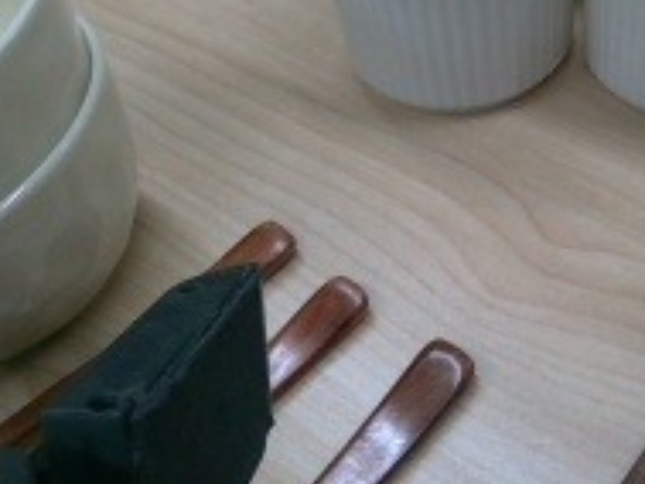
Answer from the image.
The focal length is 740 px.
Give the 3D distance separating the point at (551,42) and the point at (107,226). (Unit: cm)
roughly 15.2 cm
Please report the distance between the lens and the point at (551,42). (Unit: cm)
roughly 24.5 cm
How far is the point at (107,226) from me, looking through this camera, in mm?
roughly 220 mm
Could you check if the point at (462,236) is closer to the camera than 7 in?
no
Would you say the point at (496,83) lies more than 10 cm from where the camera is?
yes
